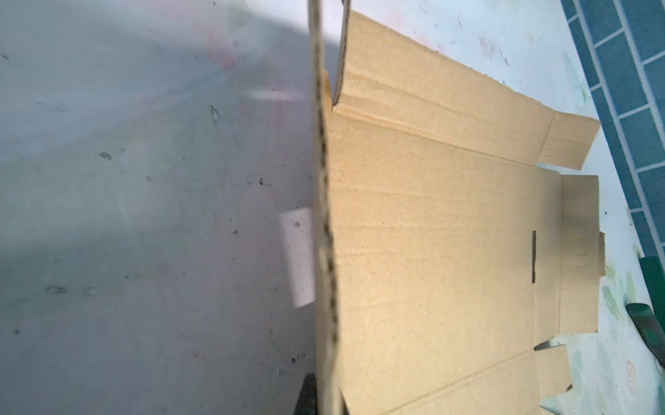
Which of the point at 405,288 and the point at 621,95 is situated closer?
the point at 405,288

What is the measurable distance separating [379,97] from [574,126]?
0.611 feet

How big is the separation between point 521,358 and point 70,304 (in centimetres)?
27.4

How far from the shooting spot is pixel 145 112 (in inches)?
4.40

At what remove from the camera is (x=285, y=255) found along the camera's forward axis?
0.417ft

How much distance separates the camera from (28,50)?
9.7 cm

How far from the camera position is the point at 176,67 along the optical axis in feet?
0.406

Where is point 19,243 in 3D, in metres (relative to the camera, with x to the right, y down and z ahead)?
(-0.105, 0.011, 0.081)

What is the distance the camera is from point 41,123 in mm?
93

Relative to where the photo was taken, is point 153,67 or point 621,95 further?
point 621,95

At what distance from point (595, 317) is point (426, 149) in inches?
9.15

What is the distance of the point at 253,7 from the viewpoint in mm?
156

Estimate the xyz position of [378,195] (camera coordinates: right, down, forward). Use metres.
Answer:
(0.024, -0.005, 0.142)

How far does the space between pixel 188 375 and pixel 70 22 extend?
0.140m

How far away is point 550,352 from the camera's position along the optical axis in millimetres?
224

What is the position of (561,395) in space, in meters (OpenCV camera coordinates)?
(0.204, 0.157, 0.229)

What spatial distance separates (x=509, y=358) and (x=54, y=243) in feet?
0.880

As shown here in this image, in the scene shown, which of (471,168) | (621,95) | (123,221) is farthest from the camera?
(621,95)

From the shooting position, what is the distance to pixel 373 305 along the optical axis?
0.132 meters

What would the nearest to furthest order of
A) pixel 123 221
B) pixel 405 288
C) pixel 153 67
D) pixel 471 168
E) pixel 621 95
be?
pixel 123 221 → pixel 153 67 → pixel 405 288 → pixel 471 168 → pixel 621 95

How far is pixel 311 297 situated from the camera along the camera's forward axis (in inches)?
5.04

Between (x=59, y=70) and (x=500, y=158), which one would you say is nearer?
(x=59, y=70)

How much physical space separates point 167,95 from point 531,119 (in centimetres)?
23.9
